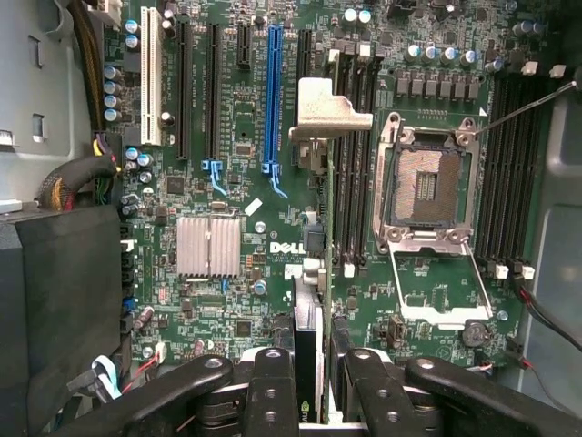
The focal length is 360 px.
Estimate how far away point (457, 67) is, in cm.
25.5
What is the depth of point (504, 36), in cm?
25.4
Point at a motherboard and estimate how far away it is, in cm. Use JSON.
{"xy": [398, 213], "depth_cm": 26.5}
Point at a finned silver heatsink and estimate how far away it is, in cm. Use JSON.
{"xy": [209, 240], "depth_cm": 25.7}
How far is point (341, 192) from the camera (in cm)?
26.0
